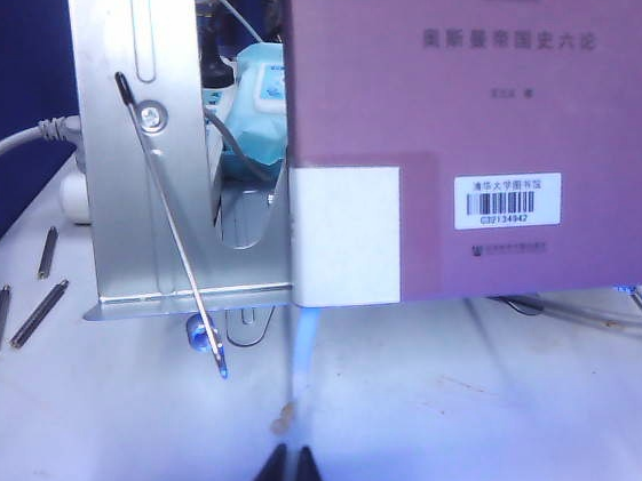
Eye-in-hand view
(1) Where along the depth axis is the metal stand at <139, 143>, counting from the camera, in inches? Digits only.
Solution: 6.7
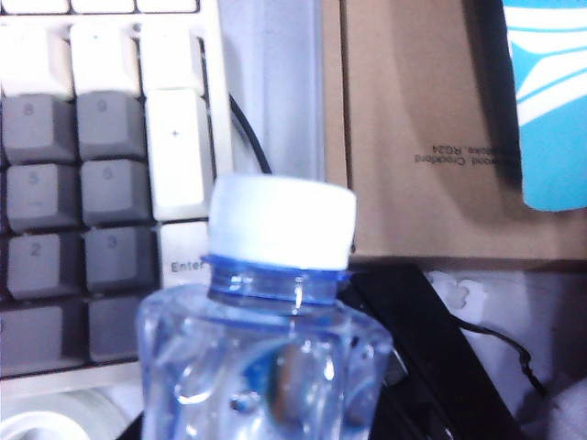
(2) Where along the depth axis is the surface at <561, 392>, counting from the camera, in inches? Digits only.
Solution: 5.4
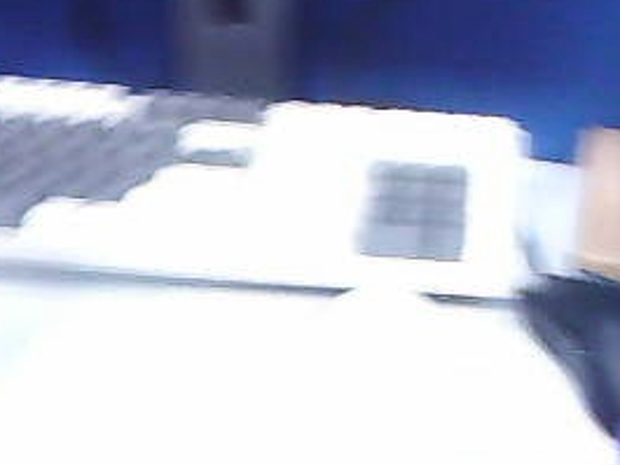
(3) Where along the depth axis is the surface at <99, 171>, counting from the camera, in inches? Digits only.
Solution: 23.5
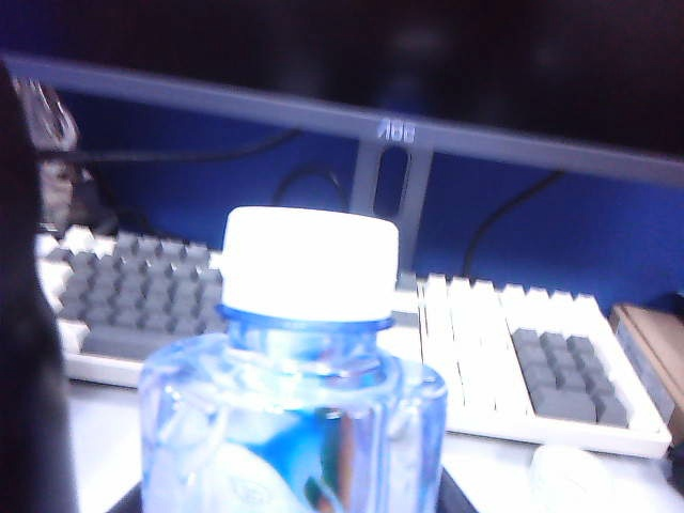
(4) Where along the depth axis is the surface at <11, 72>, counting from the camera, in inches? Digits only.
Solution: 13.0
